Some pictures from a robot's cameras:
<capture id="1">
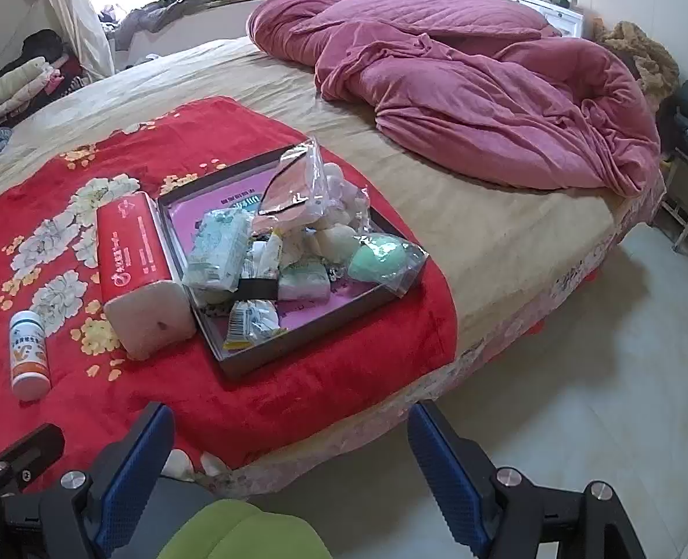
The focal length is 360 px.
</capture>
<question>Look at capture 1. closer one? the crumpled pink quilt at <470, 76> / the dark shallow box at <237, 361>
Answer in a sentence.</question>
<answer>The dark shallow box is nearer.</answer>
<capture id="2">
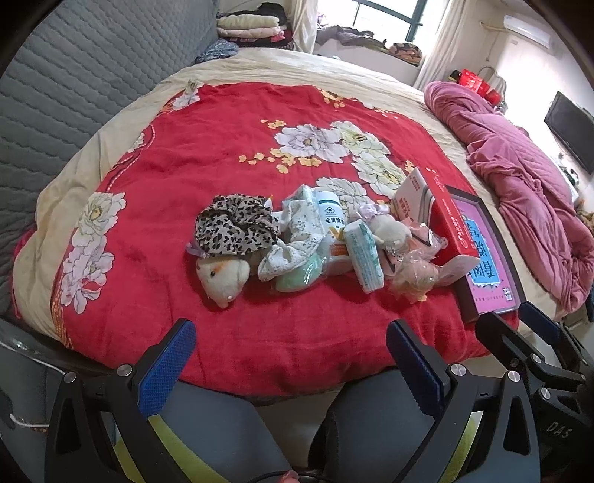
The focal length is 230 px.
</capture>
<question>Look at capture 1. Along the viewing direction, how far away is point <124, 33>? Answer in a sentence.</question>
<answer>It's roughly 189.9 centimetres from the lens.</answer>
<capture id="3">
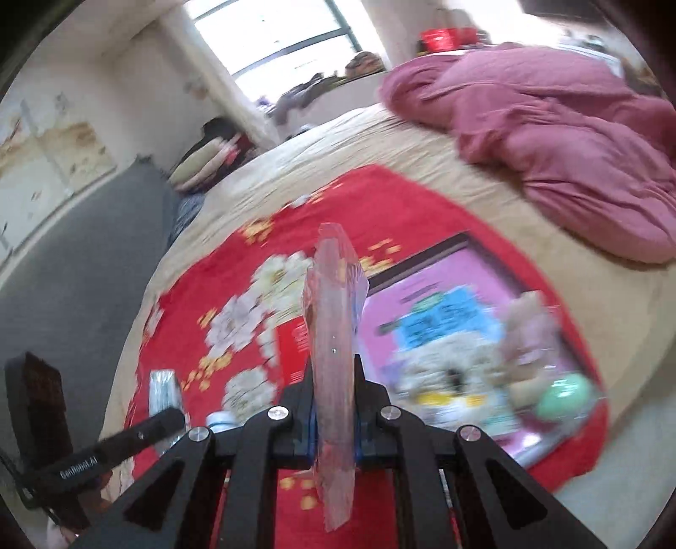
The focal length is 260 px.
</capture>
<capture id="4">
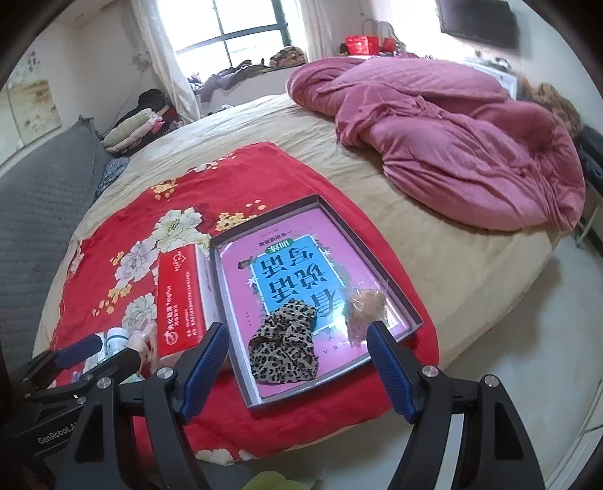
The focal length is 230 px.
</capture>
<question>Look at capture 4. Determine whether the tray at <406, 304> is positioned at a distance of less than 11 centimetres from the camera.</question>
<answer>No</answer>
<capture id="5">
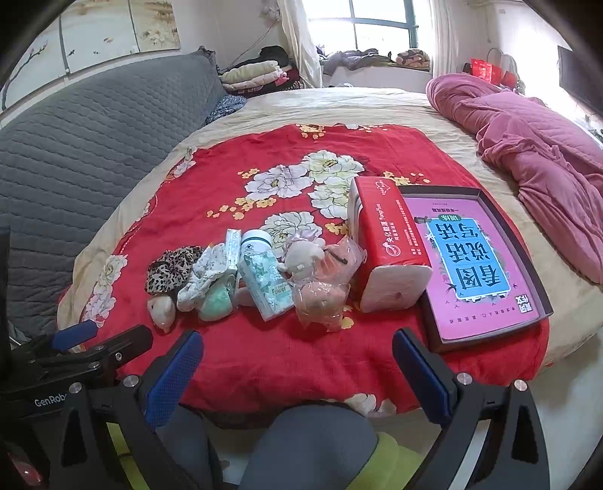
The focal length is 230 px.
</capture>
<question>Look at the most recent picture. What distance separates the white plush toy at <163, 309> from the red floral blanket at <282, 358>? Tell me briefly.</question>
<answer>Looks like 17.0 centimetres.</answer>
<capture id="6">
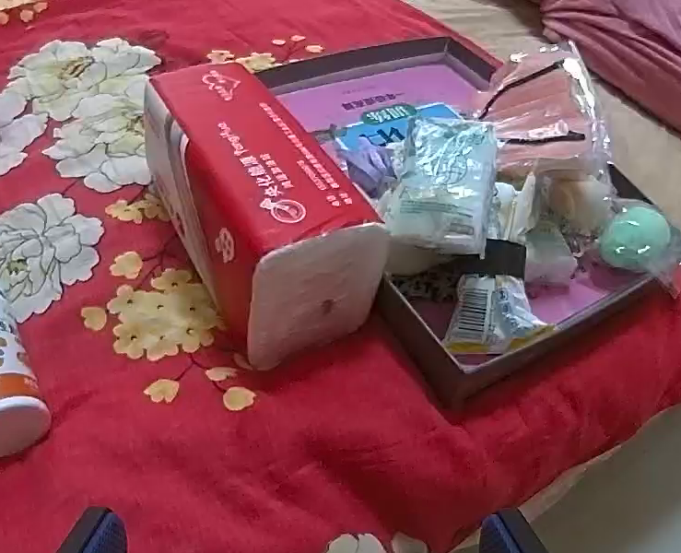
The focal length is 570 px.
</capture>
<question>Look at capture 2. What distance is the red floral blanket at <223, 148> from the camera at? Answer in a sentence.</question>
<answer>I'd say 38.5 centimetres.</answer>
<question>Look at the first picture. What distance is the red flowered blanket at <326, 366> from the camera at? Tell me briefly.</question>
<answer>Roughly 31.6 centimetres from the viewpoint.</answer>
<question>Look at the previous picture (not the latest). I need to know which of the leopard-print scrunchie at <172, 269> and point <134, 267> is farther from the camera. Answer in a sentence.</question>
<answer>Point <134, 267> sits farther back.</answer>
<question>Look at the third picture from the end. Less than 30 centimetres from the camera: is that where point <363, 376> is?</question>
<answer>Yes</answer>
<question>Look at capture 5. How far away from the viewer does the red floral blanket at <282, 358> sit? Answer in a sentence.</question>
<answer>I'd estimate 24.0 centimetres.</answer>
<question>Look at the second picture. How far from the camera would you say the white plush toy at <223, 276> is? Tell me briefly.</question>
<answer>Somewhere near 21.3 centimetres.</answer>
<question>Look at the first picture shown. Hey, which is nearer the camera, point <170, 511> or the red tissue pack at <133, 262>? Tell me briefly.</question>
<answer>Looks like point <170, 511>.</answer>
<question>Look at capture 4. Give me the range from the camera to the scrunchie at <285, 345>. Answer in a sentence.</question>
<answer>I'd estimate 26.6 centimetres.</answer>
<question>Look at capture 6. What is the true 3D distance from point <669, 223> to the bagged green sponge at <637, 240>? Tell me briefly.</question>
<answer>4.5 centimetres</answer>
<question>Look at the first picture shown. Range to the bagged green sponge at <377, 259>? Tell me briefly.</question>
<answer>Around 34.2 centimetres.</answer>
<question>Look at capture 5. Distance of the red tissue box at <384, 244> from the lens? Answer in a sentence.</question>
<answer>It's 23.5 centimetres away.</answer>
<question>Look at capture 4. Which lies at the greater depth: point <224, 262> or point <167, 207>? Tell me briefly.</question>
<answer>Looks like point <167, 207>.</answer>
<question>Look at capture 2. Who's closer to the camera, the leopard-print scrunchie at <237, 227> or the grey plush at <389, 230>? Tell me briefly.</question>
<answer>the leopard-print scrunchie</answer>
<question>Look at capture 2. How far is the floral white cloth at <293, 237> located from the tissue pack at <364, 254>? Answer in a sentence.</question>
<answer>They're about 7.8 centimetres apart.</answer>
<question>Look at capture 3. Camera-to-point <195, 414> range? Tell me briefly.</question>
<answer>Depth: 37.5 centimetres.</answer>
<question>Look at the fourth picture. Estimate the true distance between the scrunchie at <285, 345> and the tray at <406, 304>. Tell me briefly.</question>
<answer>Estimated: 15.7 centimetres.</answer>
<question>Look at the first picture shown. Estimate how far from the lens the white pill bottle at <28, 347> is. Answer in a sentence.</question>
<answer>It's 27.4 centimetres away.</answer>
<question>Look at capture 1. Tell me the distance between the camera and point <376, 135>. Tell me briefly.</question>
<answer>61.9 centimetres or so.</answer>
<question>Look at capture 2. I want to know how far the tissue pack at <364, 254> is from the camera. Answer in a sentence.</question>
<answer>The depth is 23.8 centimetres.</answer>
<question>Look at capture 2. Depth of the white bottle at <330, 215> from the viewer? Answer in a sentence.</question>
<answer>Its depth is about 28.7 centimetres.</answer>
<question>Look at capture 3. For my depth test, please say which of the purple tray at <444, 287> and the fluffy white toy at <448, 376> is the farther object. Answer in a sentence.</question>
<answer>The purple tray is farther.</answer>
